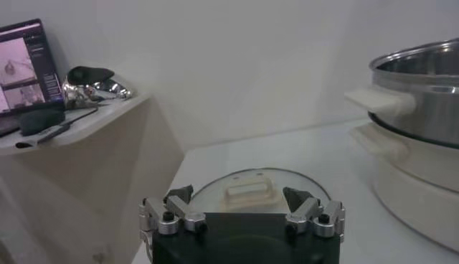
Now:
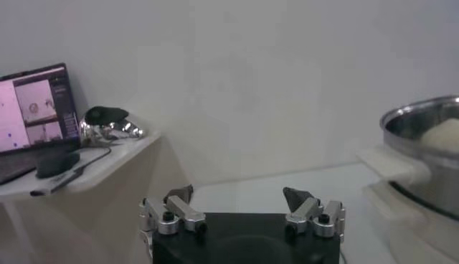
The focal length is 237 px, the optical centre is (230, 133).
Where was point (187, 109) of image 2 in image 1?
[175, 69]
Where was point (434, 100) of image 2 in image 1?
[423, 46]
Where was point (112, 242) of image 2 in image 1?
[104, 207]
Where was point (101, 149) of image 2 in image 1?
[87, 109]
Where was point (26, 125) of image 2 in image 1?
[4, 88]
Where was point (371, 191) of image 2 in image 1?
[357, 132]
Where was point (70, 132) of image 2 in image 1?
[53, 95]
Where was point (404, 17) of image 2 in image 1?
out of view
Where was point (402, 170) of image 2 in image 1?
[389, 101]
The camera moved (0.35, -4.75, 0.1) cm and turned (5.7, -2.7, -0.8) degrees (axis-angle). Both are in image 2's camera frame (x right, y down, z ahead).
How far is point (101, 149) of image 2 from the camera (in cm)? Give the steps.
Same point in image 1: (87, 109)
Lens distortion: small
Without the rotation = (87, 109) rotated by (-5.7, 2.7, 0.8) degrees = (103, 131)
Disparity in y = 131 - 149 = -18 px
Pixels from centre = 131 - 133 = -2 px
Depth = (focal length * move down - pixels from centre * move ahead) / disparity = (237 * (-4.75) - (-2) * 0.1) / (-18) = (-1125.75 - (-0.2)) / (-18) = -1125.55 / (-18) = 62.5 cm
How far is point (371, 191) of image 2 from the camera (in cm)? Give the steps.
Same point in image 1: (357, 132)
Lens distortion: small
Without the rotation = (357, 132) rotated by (-5.7, 2.7, 0.8) degrees = (372, 158)
Disparity in y = 158 - 191 = -33 px
Pixels from centre = 158 - 133 = 25 px
Depth = (focal length * move down - pixels from centre * move ahead) / disparity = (237 * (-4.75) - 25 * 0.1) / (-33) = (-1125.75 - 2.5) / (-33) = -1128.25 / (-33) = 34.2 cm
